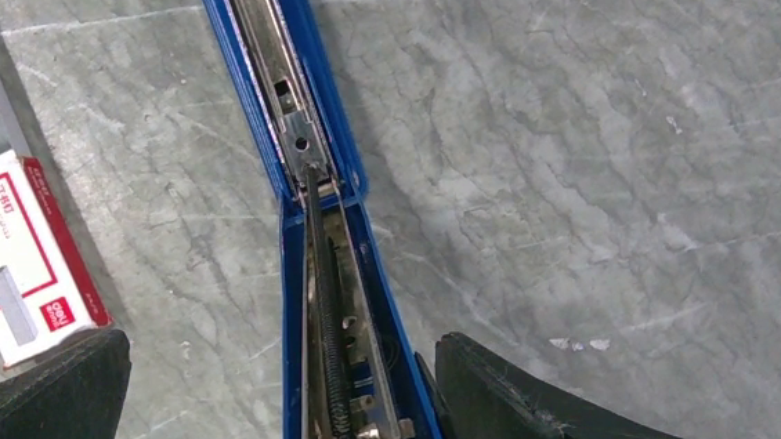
### gripper to the small white box at (18, 254): go left or go right?
Left

### Depth to the small white box at (18, 254), please. Use inches.
8.3 inches

